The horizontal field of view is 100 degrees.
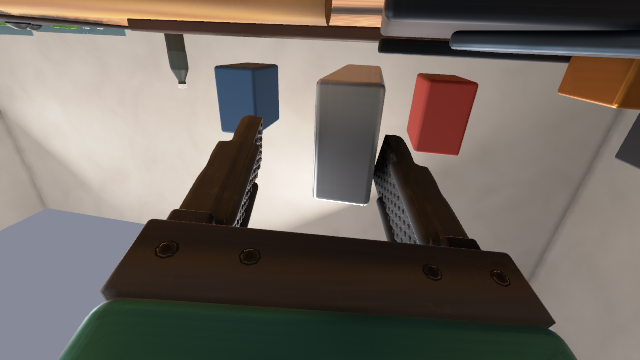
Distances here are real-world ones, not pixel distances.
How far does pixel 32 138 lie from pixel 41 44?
0.896m

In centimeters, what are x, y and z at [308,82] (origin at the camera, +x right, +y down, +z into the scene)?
(-7.4, -62.5, 173.0)

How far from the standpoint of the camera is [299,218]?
220.7 cm

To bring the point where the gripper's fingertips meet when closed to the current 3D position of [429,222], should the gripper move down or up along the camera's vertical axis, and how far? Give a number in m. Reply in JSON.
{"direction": "down", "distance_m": 0.033}

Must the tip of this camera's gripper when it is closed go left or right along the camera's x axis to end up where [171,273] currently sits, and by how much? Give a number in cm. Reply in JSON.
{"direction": "left", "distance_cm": 3.1}

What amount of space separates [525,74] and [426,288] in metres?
1.915

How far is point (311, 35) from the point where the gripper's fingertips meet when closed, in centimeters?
19.7

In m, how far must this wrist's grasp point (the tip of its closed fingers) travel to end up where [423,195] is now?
0.066

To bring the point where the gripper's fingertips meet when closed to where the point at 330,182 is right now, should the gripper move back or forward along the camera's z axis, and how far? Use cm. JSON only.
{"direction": "back", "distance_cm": 1.8}

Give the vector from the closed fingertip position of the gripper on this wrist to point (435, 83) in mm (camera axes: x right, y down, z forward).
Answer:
(118, -81, 124)

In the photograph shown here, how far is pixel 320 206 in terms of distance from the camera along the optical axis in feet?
6.951

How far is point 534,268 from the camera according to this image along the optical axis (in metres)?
2.002

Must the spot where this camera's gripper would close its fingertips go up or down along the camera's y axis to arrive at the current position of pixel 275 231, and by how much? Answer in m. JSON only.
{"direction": "down", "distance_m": 0.031}

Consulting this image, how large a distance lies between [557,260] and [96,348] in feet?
8.054

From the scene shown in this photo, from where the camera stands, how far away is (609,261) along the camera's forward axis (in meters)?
1.444

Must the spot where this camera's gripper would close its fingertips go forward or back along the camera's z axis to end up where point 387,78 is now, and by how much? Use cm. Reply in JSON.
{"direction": "forward", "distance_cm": 148.2}

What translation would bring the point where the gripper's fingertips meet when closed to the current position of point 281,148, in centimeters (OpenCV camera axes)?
(-28.1, -21.1, 181.4)

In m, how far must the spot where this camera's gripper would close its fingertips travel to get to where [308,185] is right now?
1.908

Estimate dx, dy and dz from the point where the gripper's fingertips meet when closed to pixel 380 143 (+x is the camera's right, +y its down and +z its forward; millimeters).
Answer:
(406, -227, 1661)

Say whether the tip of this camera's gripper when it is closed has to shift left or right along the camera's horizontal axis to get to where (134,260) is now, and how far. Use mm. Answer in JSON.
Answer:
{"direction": "left", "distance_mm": 39}
